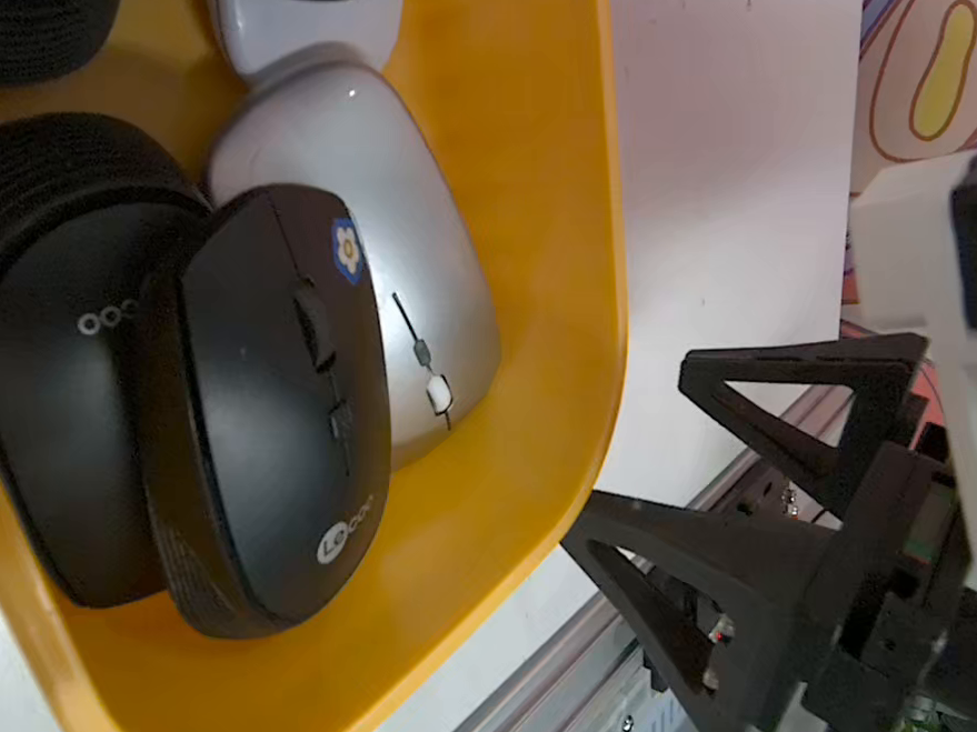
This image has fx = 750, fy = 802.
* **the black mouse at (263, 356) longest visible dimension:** 7.9 cm.
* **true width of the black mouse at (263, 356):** 5.0 cm.
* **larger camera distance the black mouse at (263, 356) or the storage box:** The storage box.
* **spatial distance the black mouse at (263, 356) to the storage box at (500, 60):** 11.3 cm.
